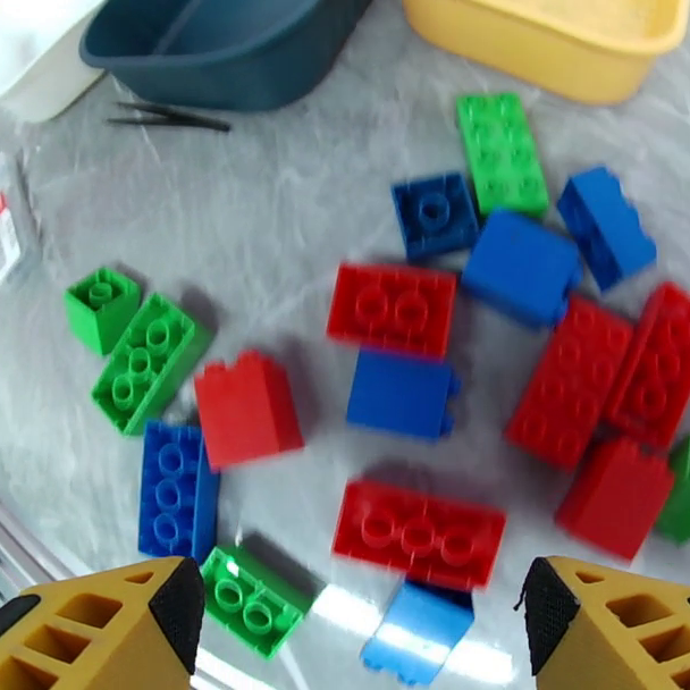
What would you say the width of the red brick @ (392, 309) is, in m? Maybe 0.034 m.
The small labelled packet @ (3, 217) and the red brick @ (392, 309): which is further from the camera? The small labelled packet is further.
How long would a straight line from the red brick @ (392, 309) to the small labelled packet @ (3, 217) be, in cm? The distance is about 27.7 cm.
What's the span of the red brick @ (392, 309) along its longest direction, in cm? Somewhere around 4.9 cm.
